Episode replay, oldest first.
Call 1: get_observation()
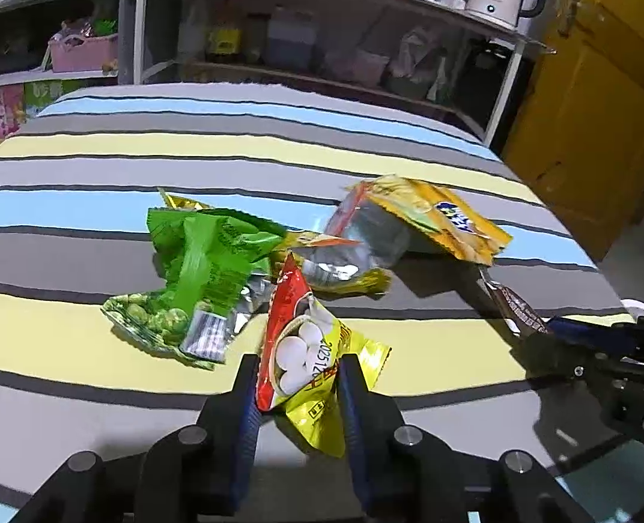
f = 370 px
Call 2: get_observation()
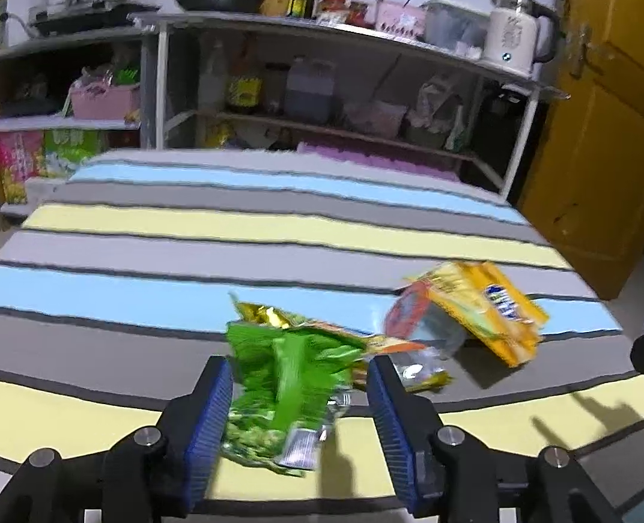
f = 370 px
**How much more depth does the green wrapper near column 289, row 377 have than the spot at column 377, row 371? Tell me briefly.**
Roughly 0.037 metres farther from the camera.

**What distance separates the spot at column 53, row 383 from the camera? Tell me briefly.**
Approximately 0.149 metres.

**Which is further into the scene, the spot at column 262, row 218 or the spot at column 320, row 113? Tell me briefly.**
I think the spot at column 320, row 113.

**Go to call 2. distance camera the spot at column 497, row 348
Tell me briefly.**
Maybe 0.191 metres.

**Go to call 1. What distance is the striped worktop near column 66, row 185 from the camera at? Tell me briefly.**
It's about 0.216 metres away.

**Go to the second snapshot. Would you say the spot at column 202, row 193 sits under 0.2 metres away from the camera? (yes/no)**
no

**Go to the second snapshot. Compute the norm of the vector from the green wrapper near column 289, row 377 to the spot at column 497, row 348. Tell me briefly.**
Straight line: 0.123 metres.

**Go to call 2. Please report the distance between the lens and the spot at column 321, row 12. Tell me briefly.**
Looks like 0.953 metres.

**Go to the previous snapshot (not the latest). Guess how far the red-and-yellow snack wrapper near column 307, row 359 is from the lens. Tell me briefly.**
0.113 metres, roughly.

